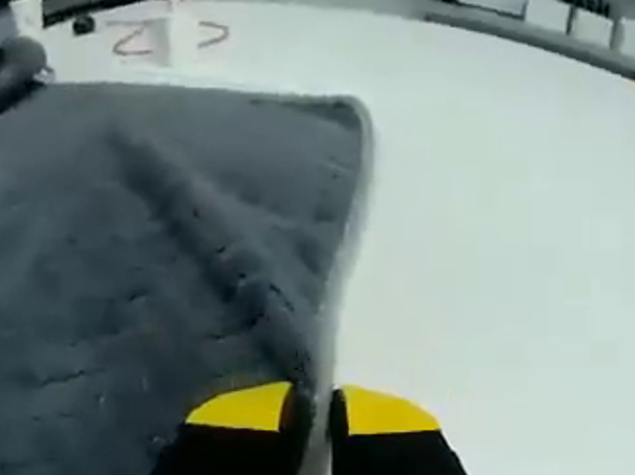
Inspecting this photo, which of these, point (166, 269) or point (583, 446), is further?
point (166, 269)

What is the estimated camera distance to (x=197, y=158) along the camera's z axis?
0.750 feet

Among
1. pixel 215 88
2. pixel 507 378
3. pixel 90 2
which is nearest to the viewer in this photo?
pixel 507 378

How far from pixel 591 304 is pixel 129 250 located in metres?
0.216

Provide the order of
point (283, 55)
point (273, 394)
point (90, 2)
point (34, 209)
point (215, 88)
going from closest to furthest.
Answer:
point (273, 394) → point (34, 209) → point (215, 88) → point (283, 55) → point (90, 2)

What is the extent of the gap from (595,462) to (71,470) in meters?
0.169

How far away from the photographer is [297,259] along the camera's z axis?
172 millimetres

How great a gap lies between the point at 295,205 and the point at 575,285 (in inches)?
5.81

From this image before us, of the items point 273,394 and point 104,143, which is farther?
point 104,143

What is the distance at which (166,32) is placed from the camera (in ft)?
1.219

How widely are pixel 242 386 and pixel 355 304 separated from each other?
0.056 m

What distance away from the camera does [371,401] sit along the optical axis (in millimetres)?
100

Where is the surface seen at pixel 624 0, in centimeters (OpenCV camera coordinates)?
(189.8, -135.5, 166.3)

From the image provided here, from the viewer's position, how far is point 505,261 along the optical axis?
18.7 centimetres

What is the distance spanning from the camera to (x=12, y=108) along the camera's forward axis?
11.49 inches

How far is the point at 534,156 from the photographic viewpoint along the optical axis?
28.8 cm

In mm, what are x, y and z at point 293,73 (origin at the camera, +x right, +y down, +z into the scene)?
(-24, -169, 400)

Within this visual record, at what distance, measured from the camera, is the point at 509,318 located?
0.520ft

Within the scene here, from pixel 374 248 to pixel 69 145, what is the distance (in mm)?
213

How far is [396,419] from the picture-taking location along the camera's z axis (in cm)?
9.1

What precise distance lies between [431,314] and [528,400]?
0.053 metres

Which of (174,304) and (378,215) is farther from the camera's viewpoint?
(378,215)

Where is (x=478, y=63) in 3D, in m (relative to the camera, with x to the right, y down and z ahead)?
(0.236, -0.246, 0.526)
